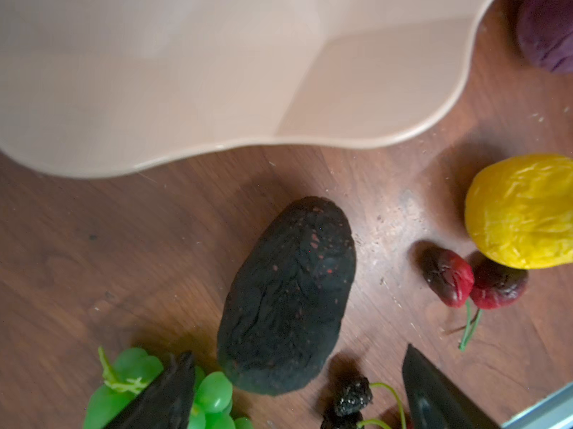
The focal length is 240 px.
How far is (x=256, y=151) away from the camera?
12.8cm

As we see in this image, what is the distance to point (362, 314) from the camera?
154 millimetres

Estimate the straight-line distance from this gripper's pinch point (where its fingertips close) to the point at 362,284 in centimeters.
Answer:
7.2

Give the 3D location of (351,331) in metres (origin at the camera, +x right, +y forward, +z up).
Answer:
(0.044, 0.156, -0.073)

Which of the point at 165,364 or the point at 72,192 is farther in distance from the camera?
the point at 165,364

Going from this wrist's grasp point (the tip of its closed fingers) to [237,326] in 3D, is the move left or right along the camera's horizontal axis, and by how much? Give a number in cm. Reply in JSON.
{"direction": "left", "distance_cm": 2.5}

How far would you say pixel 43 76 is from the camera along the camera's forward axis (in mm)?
82

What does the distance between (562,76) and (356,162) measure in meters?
0.12

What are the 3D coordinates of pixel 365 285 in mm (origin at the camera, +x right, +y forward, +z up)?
(51, 149, -43)

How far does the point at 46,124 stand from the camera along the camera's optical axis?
0.236 feet

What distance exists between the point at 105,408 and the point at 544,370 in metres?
0.30

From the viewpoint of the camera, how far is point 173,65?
0.338ft

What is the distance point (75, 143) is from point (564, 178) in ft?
0.60

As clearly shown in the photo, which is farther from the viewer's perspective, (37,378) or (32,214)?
(37,378)

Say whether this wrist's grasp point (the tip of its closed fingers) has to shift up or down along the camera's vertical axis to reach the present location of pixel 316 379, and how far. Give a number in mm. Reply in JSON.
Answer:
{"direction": "down", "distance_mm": 55}

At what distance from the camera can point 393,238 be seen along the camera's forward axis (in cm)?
14.3

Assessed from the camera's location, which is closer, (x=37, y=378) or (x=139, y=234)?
(x=139, y=234)

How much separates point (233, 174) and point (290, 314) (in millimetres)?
74

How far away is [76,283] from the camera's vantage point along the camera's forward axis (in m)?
0.14

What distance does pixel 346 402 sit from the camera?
0.481 feet

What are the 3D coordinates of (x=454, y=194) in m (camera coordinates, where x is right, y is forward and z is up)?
(0.100, 0.137, 0.011)

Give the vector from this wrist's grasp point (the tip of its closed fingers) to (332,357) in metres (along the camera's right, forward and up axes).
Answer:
(0.026, 0.069, -0.038)

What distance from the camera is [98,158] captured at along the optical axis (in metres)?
0.07

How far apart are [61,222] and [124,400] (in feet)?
0.30

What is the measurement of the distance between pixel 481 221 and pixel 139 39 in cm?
17.6
